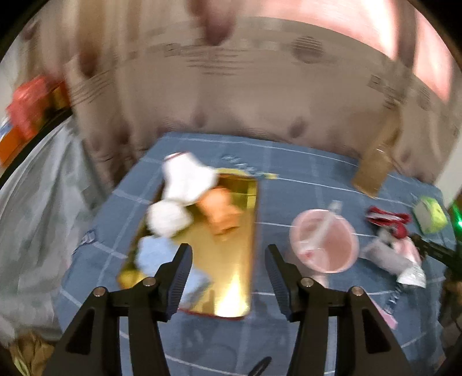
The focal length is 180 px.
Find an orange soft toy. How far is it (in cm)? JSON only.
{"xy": [222, 214], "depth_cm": 27.3}
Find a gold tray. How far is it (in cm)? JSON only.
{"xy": [225, 256], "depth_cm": 27.1}
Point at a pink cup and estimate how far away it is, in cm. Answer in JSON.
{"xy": [340, 245], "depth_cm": 21.8}
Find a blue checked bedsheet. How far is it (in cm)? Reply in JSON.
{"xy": [204, 346], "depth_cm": 17.4}
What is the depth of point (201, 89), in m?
0.42
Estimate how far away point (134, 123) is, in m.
0.47
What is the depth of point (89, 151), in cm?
47.2
